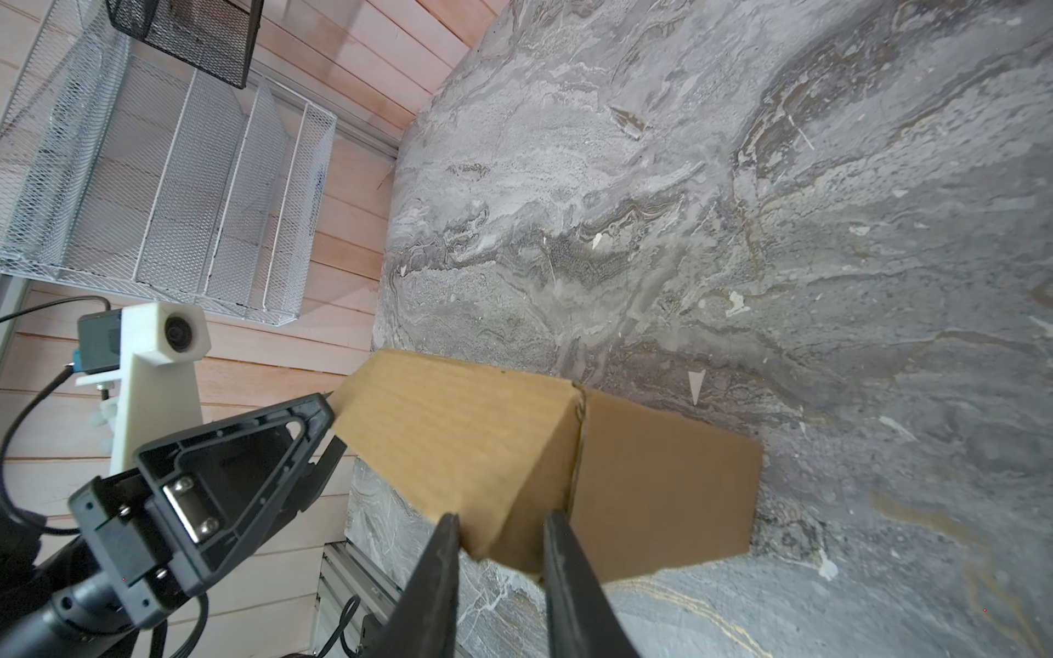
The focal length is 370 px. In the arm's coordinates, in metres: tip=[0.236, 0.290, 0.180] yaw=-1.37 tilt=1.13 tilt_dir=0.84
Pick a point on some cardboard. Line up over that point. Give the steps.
Cardboard: at (491, 444)
Spot straight below the gripper: (496, 531)
Gap right in the picture ≈ -0.006 m
Gap up in the picture ≈ 0.021 m
Picture right, in the arm's axes = (cos(yaw), sin(yaw)) = (cos(-1.37), sin(-1.37)) = (0.199, -0.980)
Picture up, in the arm's axes = (-sin(yaw), cos(yaw)) = (0.980, 0.199)
Move = gap right × picture right + gap up × picture up = -0.006 × (0.199, -0.980) + 0.021 × (0.980, 0.199) = (0.019, 0.010) m
Target = tip + move = (0.236, 0.290) + (0.019, 0.010) = (0.255, 0.300) m
Distance to move = √(0.019² + 0.010²) = 0.021 m
Lined up before the move (within 0.02 m)? 0.021 ≥ 0.02, so no
